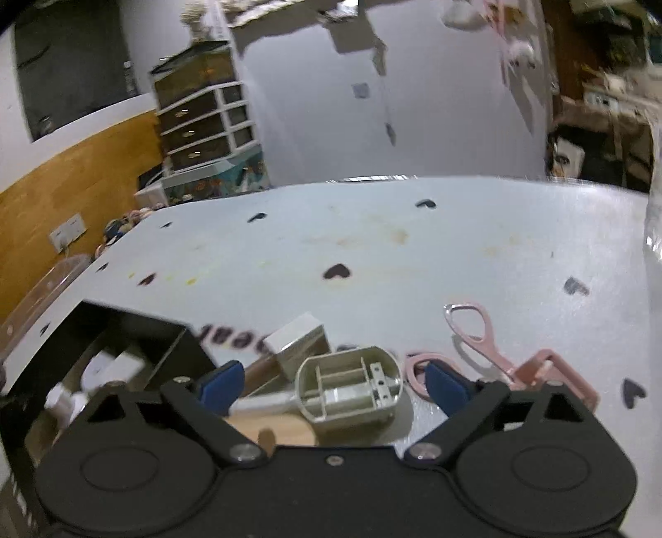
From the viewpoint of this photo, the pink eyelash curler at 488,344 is 202 mm away.
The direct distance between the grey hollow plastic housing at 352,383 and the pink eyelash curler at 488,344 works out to 106 mm.
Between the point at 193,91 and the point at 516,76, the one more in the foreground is the point at 516,76.
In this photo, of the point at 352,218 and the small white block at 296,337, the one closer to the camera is the small white block at 296,337.
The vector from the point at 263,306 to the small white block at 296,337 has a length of 96 mm.
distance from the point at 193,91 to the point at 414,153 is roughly 888 mm
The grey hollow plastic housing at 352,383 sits 175 mm from the camera.
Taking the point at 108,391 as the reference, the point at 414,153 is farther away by 978 mm.
